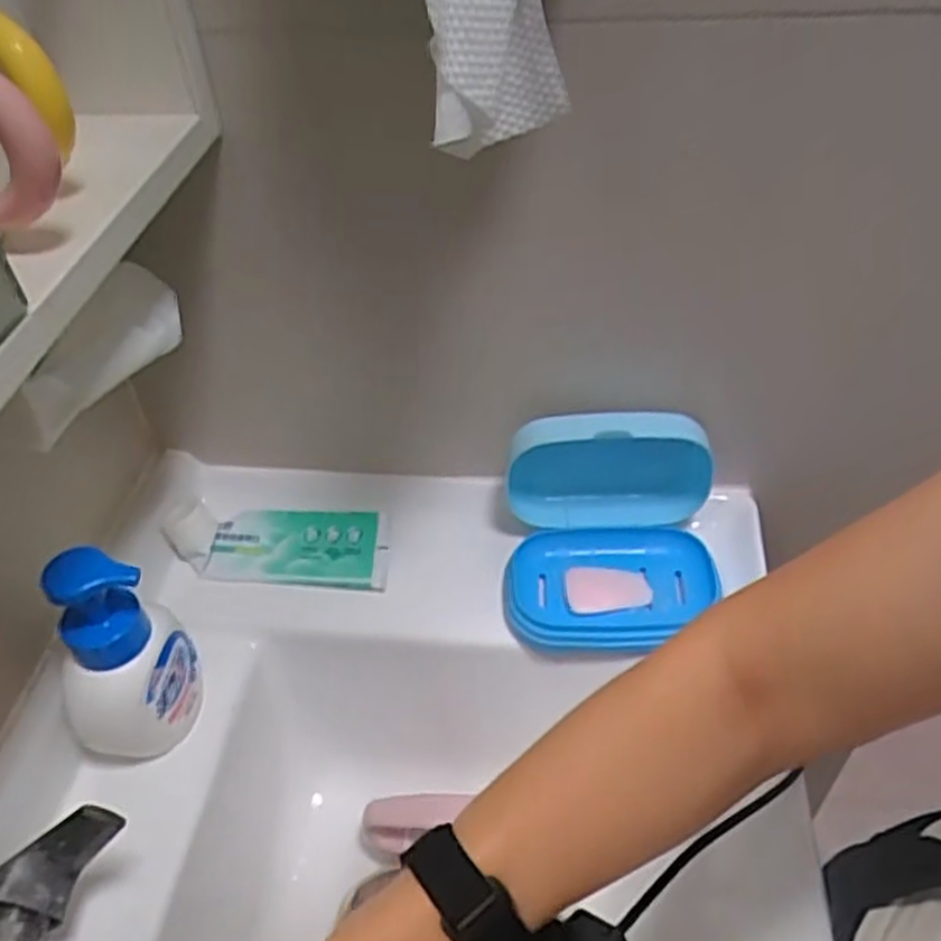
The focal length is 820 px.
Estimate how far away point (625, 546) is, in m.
0.513
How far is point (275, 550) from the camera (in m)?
0.613
